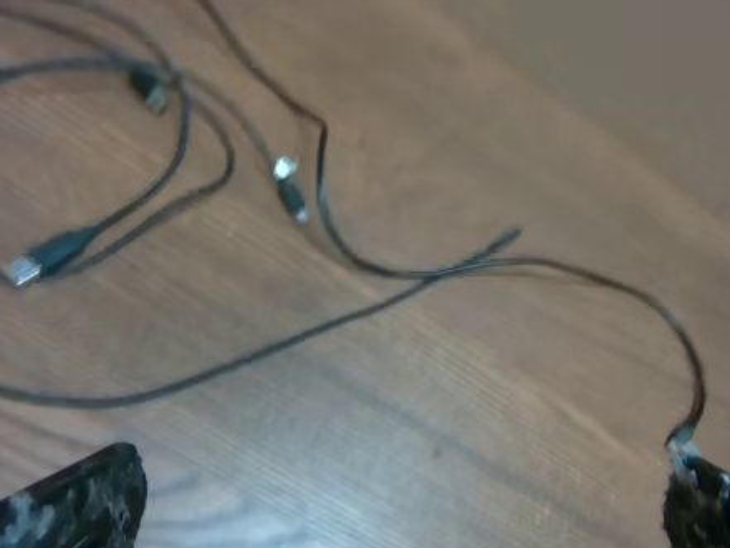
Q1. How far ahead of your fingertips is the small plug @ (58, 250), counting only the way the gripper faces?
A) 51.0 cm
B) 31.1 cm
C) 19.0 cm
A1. C

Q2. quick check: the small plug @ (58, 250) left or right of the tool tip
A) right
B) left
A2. B

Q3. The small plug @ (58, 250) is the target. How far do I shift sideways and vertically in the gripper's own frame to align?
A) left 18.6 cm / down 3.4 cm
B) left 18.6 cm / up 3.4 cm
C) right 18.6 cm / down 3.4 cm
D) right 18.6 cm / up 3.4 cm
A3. A

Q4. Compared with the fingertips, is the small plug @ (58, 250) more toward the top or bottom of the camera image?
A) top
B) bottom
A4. A

